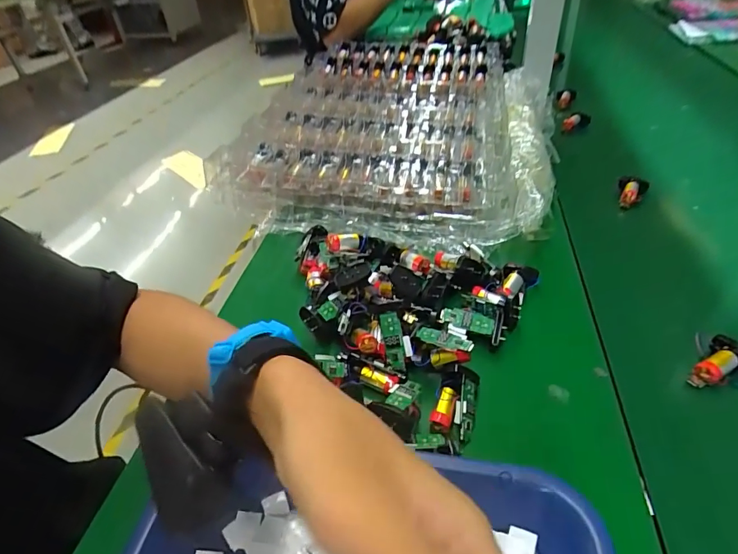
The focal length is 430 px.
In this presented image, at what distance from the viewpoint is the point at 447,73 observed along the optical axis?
0.719 m

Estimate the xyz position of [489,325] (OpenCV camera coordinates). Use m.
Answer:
(0.100, 0.040, 0.360)

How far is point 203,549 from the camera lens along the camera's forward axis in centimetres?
25.1

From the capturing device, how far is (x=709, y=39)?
1.017 metres

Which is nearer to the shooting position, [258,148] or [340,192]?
[340,192]

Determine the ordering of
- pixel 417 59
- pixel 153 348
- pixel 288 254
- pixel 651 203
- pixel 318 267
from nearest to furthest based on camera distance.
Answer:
pixel 153 348 < pixel 318 267 < pixel 288 254 < pixel 651 203 < pixel 417 59

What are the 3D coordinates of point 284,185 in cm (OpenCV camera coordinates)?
(-8.8, -9.6, 45.0)

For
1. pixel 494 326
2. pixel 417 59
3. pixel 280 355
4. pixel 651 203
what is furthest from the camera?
pixel 417 59

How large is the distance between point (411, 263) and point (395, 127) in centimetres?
27.3

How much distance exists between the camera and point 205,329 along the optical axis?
27.3 cm

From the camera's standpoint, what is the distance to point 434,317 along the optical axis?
0.364 meters

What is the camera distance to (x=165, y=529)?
254mm

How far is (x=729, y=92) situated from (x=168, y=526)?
3.209 feet

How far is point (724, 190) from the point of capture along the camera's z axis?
0.697 metres

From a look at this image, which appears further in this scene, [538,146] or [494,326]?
[538,146]

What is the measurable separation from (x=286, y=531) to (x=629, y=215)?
66.0 centimetres

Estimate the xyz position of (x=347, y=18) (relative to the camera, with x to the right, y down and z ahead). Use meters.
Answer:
(-0.055, -0.663, 1.112)

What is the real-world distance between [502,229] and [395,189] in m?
0.115

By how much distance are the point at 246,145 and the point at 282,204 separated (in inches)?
3.45

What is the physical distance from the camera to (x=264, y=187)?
0.463 metres

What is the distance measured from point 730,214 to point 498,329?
61.1 cm

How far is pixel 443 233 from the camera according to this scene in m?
0.455

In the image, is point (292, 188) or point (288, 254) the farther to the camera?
point (288, 254)
